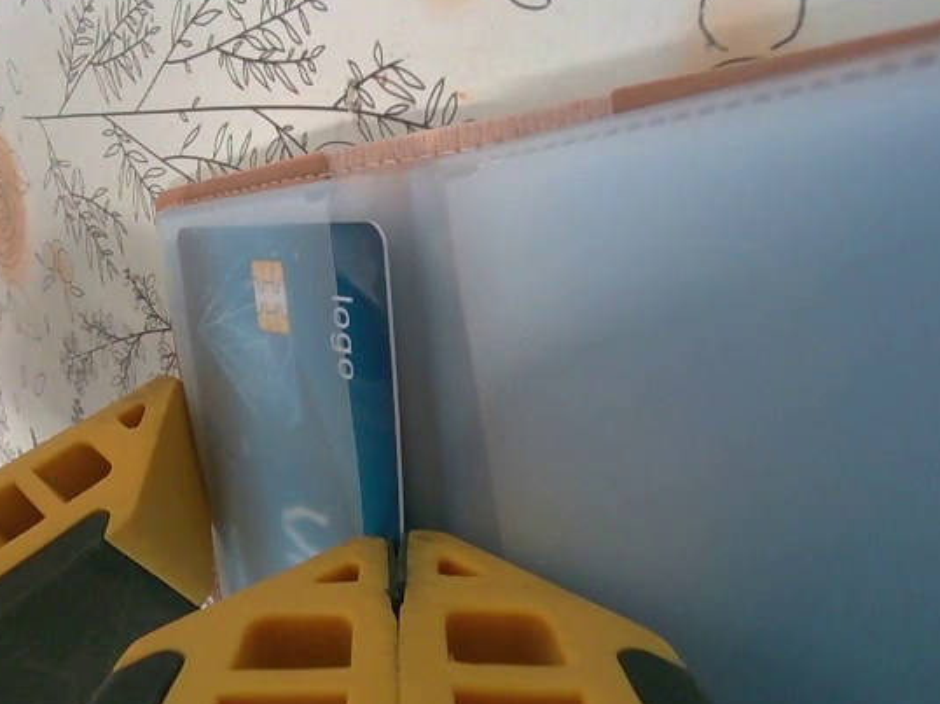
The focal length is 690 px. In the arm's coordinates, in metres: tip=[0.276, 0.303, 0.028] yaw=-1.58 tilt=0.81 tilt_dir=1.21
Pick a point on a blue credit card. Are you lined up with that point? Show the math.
Blue credit card: at (285, 301)
Going straight down, the gripper lands at: (442, 547)
Gap right in the picture ≈ -0.025 m
Gap up in the picture ≈ 0.034 m
Picture right, in the arm's axes = (cos(yaw), sin(yaw)) = (cos(-1.58), sin(-1.58)) = (-0.009, -1.000)
Picture up, in the arm's axes = (-sin(yaw), cos(yaw)) = (1.000, -0.009)
Move = gap right × picture right + gap up × picture up = -0.025 × (-0.009, -1.000) + 0.034 × (1.000, -0.009) = (0.034, 0.025) m
Target = tip + move = (0.276, 0.303) + (0.034, 0.025) = (0.310, 0.328) m
Length of the move = √(0.034² + 0.025²) = 0.042 m
Lined up (within 0.02 m)? 0.042 ≥ 0.02, so no
